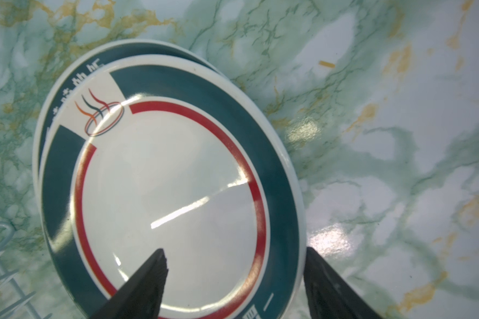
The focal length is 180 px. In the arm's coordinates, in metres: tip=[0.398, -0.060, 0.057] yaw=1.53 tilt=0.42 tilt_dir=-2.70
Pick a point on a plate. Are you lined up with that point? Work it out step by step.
Plate: at (167, 170)
Where the gripper would land: (239, 232)
Offset right in the picture ≈ -0.053 m
Offset up in the picture ≈ 0.037 m
Picture right, in the arm's axes = (cos(yaw), sin(yaw)) = (cos(1.53), sin(1.53)) = (0.041, 0.999)
Picture up, in the arm's axes = (-sin(yaw), cos(yaw)) = (-0.999, 0.041)
Move = offset right × picture right + offset up × picture up = -0.053 × (0.041, 0.999) + 0.037 × (-0.999, 0.041) = (-0.039, -0.051) m
New position = tip + move = (0.398, -0.060) + (-0.039, -0.051) = (0.359, -0.111) m
Length of the move = √((-0.039)² + (-0.051)²) = 0.064 m
Lined up (within 0.02 m)? 0.064 ≥ 0.02, so no
